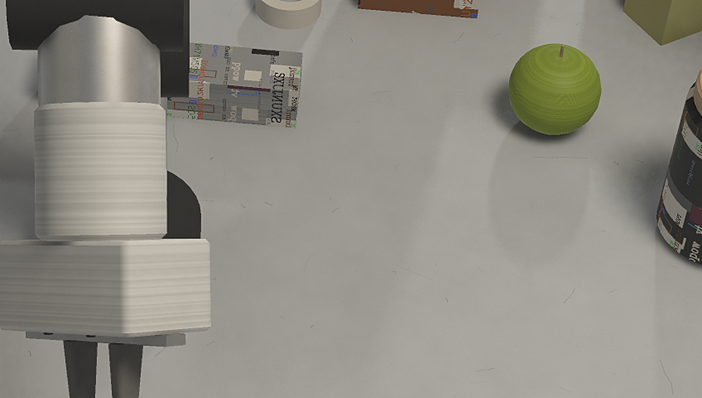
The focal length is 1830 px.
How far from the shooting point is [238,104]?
4.431ft

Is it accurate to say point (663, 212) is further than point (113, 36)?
Yes

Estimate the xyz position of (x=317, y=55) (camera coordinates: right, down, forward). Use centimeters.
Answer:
(-2.6, -11.1, 142.6)

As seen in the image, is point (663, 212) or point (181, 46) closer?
point (181, 46)

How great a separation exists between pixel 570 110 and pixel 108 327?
1.740 ft

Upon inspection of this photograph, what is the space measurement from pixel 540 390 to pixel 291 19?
39.9cm

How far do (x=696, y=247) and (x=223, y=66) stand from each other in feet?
1.205

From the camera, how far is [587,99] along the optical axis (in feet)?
4.402

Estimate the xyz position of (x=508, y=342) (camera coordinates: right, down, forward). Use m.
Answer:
(0.106, 0.096, 1.226)

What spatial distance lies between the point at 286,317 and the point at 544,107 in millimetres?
261

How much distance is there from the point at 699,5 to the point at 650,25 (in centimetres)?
4.1

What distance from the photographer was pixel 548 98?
1.335 m

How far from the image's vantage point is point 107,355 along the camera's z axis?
119.3cm

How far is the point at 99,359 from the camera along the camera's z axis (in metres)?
1.190

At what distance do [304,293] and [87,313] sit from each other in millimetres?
340

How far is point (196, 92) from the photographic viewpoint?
4.411 ft

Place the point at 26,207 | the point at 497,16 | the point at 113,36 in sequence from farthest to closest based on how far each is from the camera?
the point at 497,16 → the point at 26,207 → the point at 113,36

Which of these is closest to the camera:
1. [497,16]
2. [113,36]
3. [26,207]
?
[113,36]

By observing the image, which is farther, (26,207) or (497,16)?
(497,16)

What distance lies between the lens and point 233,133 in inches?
53.34

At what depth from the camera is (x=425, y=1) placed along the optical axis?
1.463 metres

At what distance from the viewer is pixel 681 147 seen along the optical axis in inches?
49.14

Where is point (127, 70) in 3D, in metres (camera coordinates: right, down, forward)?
(-0.114, -0.066, 0.932)
